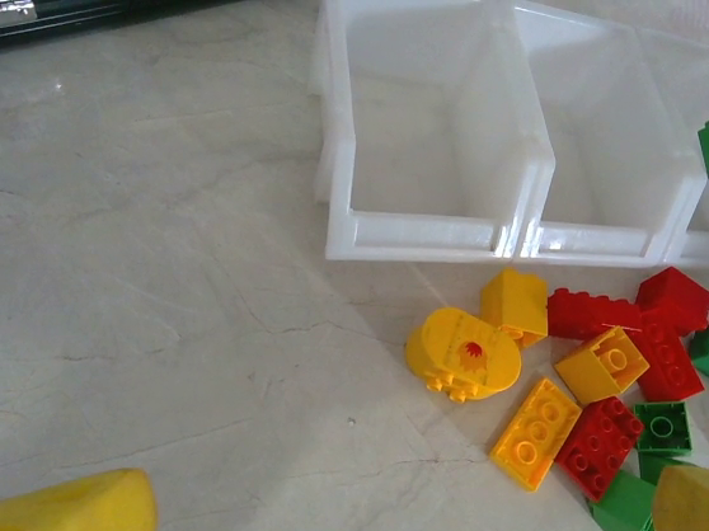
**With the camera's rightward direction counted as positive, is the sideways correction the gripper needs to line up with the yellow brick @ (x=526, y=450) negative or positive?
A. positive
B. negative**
A

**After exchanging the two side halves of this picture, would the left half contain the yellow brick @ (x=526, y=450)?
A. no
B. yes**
B

